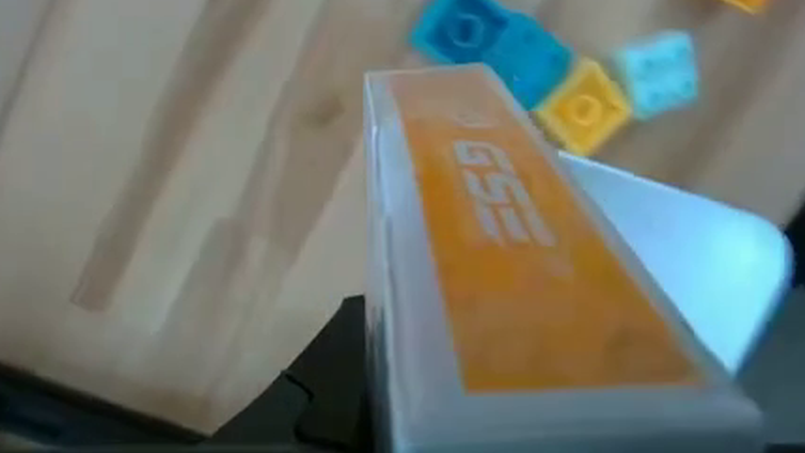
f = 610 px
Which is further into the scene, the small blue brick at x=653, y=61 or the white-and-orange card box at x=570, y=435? The small blue brick.
